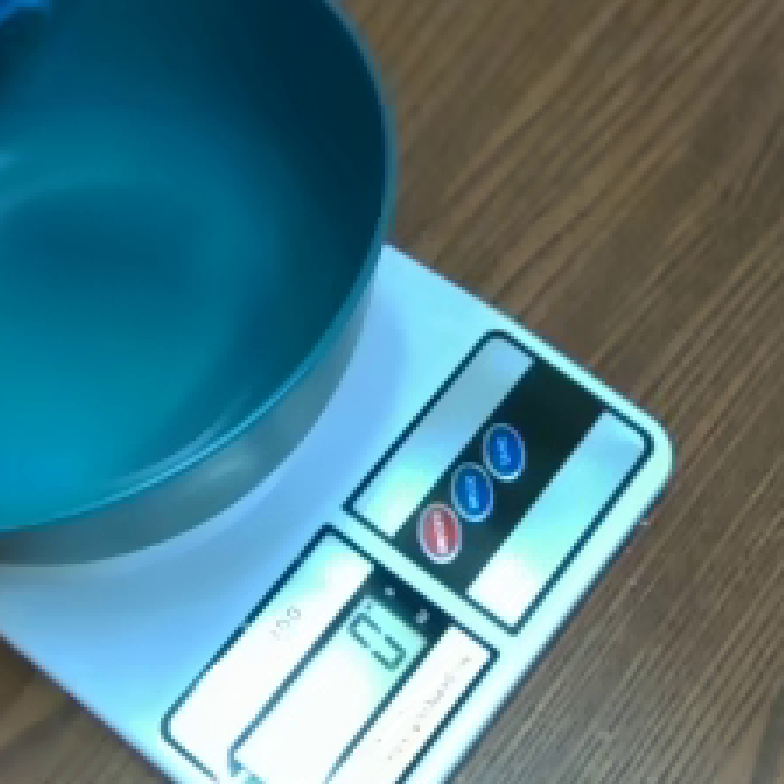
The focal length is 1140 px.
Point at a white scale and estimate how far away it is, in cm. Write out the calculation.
Position in the image: (299, 649)
Endpoints: (124, 736), (483, 302)
Apparent span = √((483 − 124)² + (736 − 302)²) = 563 px
True span ≈ 15.1 cm
Depth = focal length × true span / apparent span = 1140 × 15.1 / 563 = 30.6 cm
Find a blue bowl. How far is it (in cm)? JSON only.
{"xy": [12, 236], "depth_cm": 31.4}
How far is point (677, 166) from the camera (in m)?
0.361
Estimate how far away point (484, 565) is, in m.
0.294
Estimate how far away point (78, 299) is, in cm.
30.6
